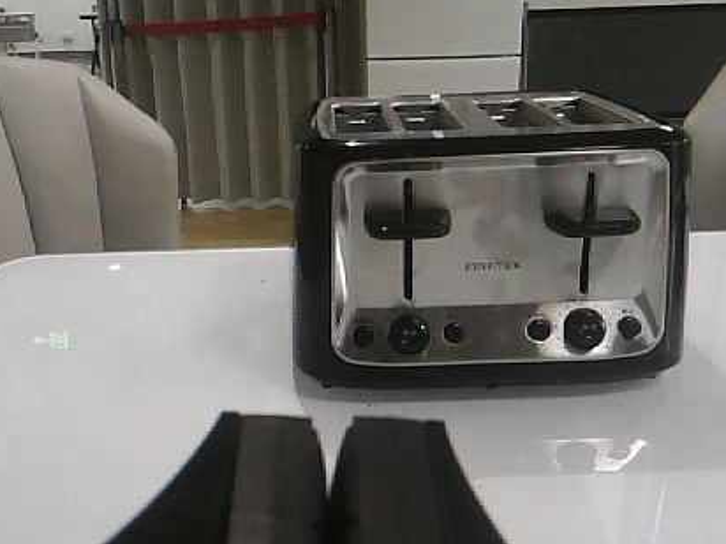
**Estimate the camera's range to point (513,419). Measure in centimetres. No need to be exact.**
roughly 55 centimetres

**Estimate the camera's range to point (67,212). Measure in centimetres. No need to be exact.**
roughly 156 centimetres

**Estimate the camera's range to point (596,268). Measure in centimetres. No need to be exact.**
roughly 56 centimetres

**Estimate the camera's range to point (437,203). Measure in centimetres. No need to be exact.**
roughly 54 centimetres

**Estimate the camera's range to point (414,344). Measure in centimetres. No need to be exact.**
roughly 56 centimetres

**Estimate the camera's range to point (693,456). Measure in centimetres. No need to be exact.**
roughly 51 centimetres

